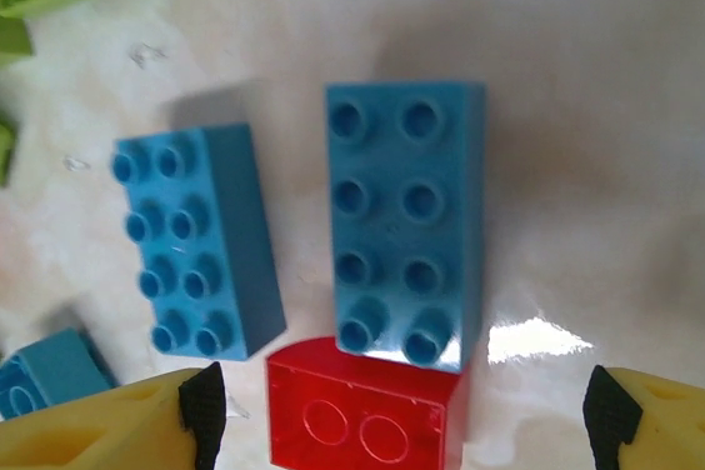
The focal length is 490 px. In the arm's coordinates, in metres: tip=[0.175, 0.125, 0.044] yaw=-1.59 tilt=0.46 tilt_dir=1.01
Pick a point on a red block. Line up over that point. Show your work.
Red block: pixel (373, 426)
Spot straight below the gripper: (428, 357)
Offset right in the image ≈ -0.015 m
Offset up in the image ≈ -0.024 m
Image right, in the arm's axes = (cos(yaw), sin(yaw)) = (cos(-1.59), sin(-1.59)) = (-0.019, -1.000)
Image up, in the arm's axes = (-sin(yaw), cos(yaw)) = (1.000, -0.019)
Move = offset right · image right + offset up · image up = -0.015 · (-0.019, -1.000) + (-0.024) · (1.000, -0.019) = (-0.024, 0.015) m
Target = tip + move = (0.175, 0.125) + (-0.024, 0.015) = (0.151, 0.140) m
Length of the move = √((-0.024)² + 0.015²) = 0.028 m
Lined up before the move (within 0.02 m)? 0.028 ≥ 0.02, so no
